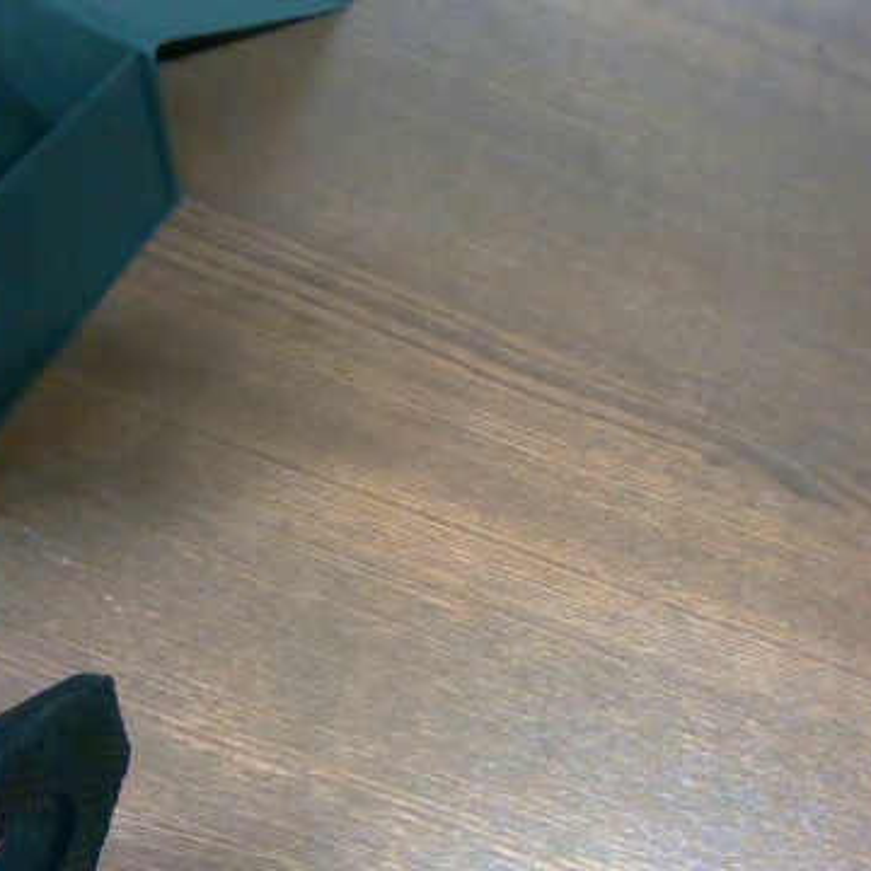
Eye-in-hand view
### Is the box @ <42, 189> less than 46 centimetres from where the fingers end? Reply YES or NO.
YES

